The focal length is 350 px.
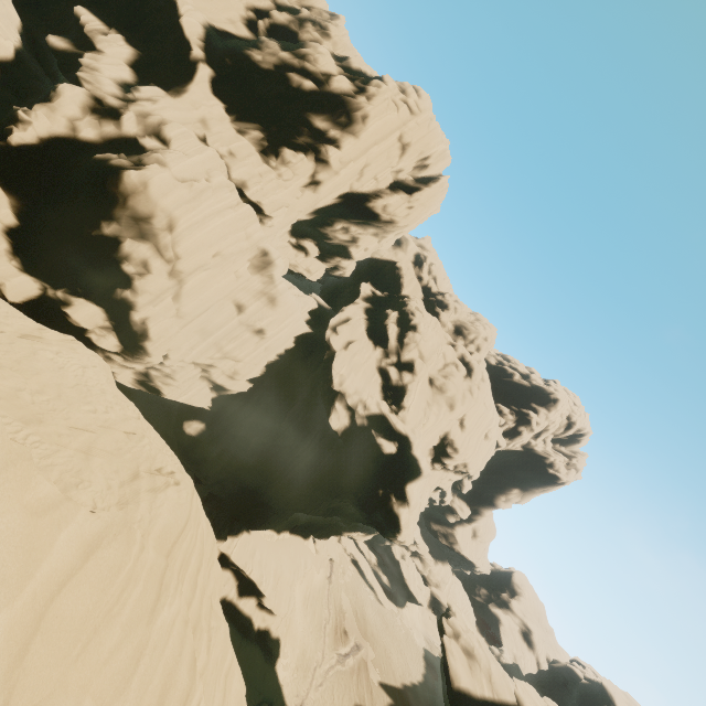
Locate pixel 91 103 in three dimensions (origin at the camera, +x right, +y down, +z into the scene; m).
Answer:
(-16.53, -15.76, 22.27)

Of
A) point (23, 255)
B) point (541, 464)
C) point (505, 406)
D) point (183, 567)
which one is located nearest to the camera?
point (183, 567)

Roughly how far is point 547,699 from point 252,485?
2624 cm

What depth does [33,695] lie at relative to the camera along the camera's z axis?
16.1 ft

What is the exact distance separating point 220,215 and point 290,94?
1235cm

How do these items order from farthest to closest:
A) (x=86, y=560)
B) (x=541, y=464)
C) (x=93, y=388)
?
(x=541, y=464) > (x=93, y=388) > (x=86, y=560)

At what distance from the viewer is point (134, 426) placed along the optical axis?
13.3 m

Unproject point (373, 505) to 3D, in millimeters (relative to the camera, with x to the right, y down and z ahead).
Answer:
(1779, 13316, 30766)

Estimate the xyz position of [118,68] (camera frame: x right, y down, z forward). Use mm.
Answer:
(-16249, -19690, 24469)

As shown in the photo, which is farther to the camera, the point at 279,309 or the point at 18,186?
the point at 279,309

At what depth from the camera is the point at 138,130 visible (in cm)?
2280

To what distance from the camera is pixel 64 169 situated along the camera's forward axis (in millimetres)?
21953

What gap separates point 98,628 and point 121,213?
23.3 meters

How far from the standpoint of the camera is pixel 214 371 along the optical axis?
96.5ft

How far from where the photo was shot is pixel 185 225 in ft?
75.9

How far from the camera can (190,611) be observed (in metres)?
9.96

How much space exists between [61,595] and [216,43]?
119ft

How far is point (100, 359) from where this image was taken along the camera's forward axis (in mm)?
15820

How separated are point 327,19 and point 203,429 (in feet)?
152

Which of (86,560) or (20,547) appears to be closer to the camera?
(20,547)

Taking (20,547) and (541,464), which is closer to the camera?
(20,547)

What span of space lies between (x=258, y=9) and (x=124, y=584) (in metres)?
47.0

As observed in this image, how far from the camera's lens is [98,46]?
2450 centimetres
